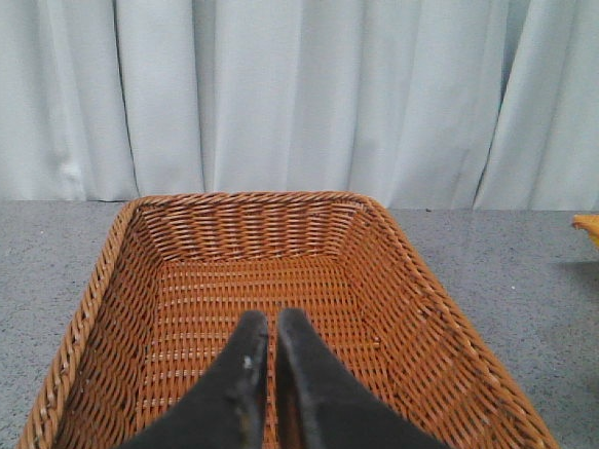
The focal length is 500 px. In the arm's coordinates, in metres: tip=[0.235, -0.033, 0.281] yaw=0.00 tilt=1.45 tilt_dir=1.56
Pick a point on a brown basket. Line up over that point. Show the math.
Brown basket: at (189, 261)
Spot straight below the gripper: below the picture
Offset right in the picture ≈ -0.060 m
Offset up in the picture ≈ 0.331 m
Picture right, in the arm's axes = (cos(yaw), sin(yaw)) = (cos(0.00), sin(0.00)) = (1.000, 0.000)
Picture up, in the arm's axes = (-sin(yaw), cos(yaw)) = (0.000, 1.000)
Move = offset right × picture right + offset up × picture up = -0.060 × (1.000, 0.000) + 0.331 × (0.000, 1.000) = (-0.060, 0.331) m
New position = tip + move = (0.235, -0.033) + (-0.060, 0.331) = (0.175, 0.298) m
Distance to move = √((-0.060)² + 0.331²) = 0.336 m
Lined up to begin with (within 0.02 m)? 0.336 ≥ 0.02, so no
